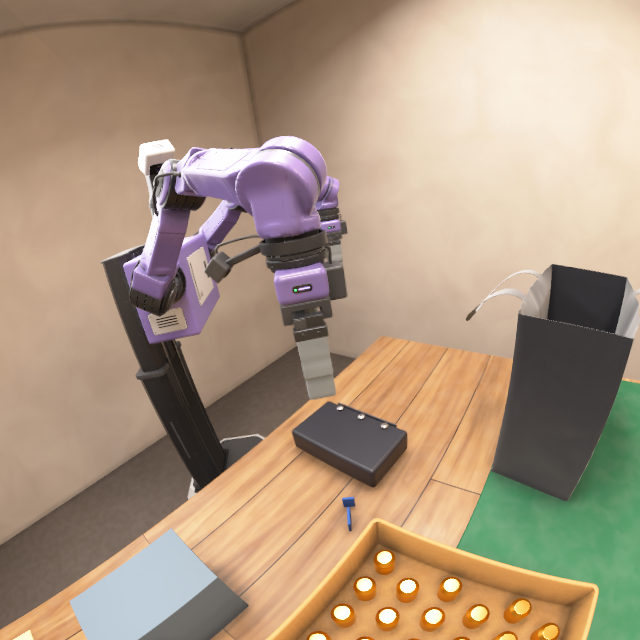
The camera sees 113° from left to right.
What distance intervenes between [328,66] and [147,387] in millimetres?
1976

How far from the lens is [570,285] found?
53.7 centimetres

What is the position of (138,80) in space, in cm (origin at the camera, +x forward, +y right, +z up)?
(134.4, -108.4, 143.0)

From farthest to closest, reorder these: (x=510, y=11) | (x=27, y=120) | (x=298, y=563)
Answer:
(x=27, y=120), (x=510, y=11), (x=298, y=563)

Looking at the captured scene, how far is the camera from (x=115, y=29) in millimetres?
1095

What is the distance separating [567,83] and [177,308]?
1833 mm

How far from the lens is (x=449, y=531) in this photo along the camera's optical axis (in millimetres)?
434

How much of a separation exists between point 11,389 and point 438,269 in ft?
7.992

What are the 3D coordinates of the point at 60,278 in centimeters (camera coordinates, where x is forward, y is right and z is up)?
(128.5, -133.7, 21.4)

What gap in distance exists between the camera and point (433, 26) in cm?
110.6

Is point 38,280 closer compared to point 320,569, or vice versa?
point 320,569

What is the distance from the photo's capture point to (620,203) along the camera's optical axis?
0.963 meters

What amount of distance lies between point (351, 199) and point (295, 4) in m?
1.486

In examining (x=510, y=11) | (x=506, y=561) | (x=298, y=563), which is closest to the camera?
(x=506, y=561)

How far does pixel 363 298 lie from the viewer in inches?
85.46

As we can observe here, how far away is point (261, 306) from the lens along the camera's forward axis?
2.429 metres

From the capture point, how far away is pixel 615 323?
477 millimetres

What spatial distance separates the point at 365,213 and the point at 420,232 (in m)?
0.369

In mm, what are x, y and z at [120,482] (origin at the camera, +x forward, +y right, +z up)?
(1492, -1179, -960)

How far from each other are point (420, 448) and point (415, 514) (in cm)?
16.7

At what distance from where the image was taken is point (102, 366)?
1527mm

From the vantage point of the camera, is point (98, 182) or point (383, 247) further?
point (383, 247)

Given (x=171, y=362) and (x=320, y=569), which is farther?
(x=171, y=362)
